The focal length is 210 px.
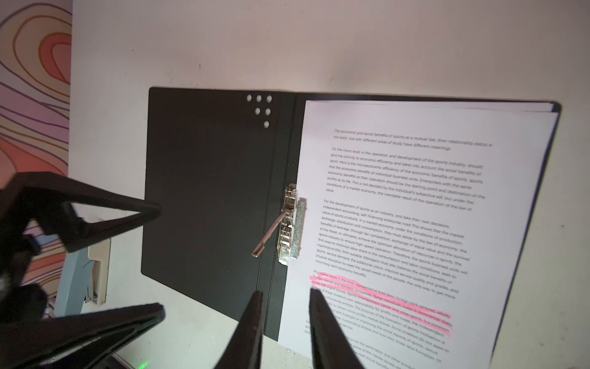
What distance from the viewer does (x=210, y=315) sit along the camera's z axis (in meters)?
0.326

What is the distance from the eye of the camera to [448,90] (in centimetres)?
19.6

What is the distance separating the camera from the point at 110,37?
0.362 meters

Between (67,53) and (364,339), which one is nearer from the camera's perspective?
(364,339)

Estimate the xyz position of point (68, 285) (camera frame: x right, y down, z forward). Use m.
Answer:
(-0.387, 0.171, 0.369)

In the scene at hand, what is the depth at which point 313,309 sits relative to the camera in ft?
0.266

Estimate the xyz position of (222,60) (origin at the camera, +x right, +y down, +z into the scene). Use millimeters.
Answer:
(-85, -157, 284)

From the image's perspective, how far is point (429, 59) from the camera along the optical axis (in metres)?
0.200

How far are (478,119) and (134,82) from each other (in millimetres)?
472

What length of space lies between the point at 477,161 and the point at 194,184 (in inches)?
13.51

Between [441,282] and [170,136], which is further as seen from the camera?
[170,136]

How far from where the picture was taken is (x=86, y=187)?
0.535 feet

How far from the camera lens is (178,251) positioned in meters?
0.340

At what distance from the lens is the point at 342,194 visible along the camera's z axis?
239 mm

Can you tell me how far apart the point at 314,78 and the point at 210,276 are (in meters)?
0.300

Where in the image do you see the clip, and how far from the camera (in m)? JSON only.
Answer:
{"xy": [291, 223], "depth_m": 0.263}

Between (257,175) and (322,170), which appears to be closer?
(322,170)

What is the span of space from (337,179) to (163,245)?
1.006ft
